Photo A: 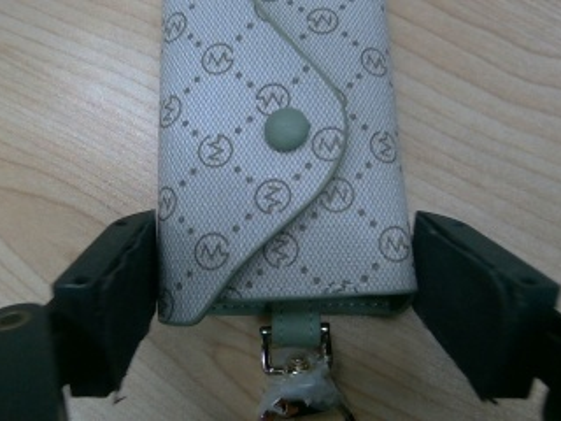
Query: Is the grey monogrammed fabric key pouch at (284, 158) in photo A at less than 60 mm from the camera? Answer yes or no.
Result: No
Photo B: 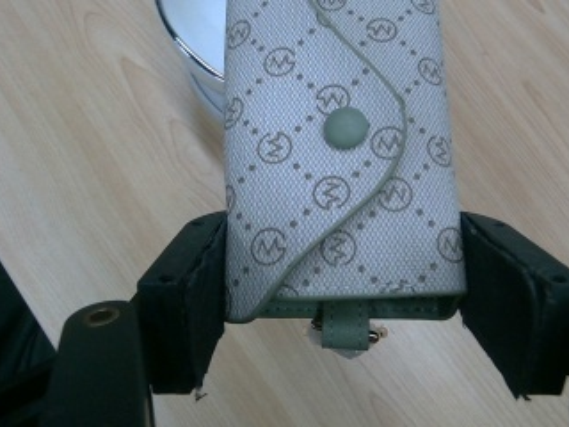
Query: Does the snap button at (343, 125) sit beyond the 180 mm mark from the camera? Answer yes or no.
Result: No
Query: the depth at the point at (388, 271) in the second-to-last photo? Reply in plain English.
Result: It's 83 mm away.
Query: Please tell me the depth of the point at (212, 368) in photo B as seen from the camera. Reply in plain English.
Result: About 231 mm from the camera.
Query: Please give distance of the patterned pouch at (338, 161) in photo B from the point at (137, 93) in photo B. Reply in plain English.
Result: Estimated: 222 mm.
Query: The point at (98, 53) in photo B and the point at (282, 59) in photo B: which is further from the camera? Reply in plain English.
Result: The point at (98, 53) in photo B, by depth.
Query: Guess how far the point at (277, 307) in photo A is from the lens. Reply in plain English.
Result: The depth is 101 mm.
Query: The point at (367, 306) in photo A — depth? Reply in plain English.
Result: Its depth is about 105 mm.
